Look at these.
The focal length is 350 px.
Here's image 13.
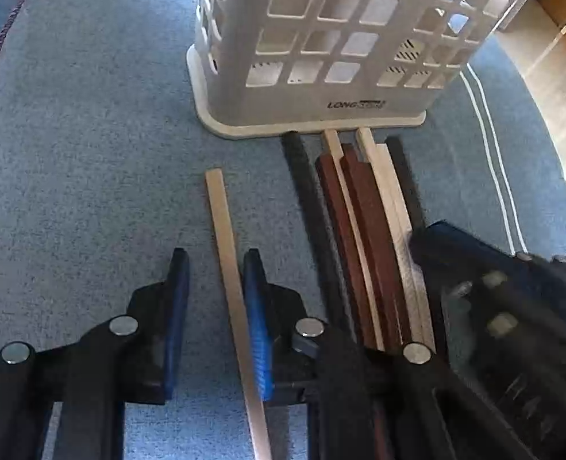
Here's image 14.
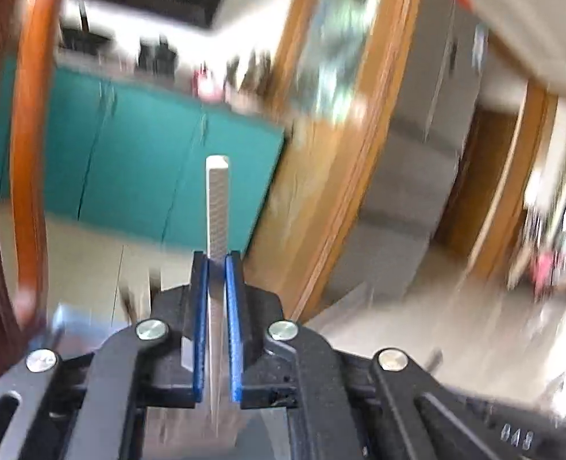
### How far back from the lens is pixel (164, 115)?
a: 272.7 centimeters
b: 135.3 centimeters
b: 135.3 centimeters

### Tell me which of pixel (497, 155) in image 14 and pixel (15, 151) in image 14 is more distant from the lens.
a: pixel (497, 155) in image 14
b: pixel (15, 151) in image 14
a: pixel (497, 155) in image 14

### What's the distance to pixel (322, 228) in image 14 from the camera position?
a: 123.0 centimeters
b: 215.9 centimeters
a: 123.0 centimeters

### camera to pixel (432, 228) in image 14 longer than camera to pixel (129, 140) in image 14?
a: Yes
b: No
a: Yes

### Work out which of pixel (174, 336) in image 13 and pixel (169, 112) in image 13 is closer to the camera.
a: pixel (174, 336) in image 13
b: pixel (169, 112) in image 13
a: pixel (174, 336) in image 13

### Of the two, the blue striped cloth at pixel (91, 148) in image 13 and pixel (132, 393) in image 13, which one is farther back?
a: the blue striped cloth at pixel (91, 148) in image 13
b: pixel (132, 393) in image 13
a: the blue striped cloth at pixel (91, 148) in image 13

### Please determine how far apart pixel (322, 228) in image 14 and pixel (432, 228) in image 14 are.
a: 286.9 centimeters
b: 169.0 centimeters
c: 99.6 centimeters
c: 99.6 centimeters

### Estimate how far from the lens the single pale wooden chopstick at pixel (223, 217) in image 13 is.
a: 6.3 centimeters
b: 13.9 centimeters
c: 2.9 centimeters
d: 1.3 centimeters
b: 13.9 centimeters

